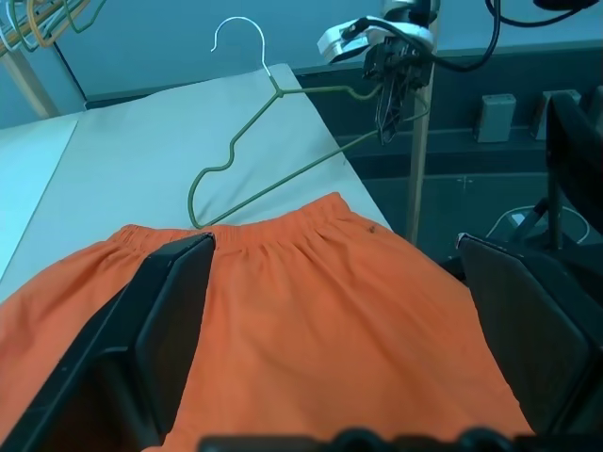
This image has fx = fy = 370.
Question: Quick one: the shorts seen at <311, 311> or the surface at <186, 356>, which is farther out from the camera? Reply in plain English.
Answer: My answer is the shorts seen at <311, 311>.

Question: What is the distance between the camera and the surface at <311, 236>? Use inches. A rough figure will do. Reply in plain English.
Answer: 13 inches from the camera.

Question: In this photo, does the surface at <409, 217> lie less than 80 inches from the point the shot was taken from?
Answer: Yes

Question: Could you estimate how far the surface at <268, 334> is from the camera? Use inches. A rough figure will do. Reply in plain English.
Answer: About 10 inches from the camera.

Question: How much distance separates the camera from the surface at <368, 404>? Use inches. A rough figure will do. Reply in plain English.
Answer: Roughly 9 inches from the viewpoint.

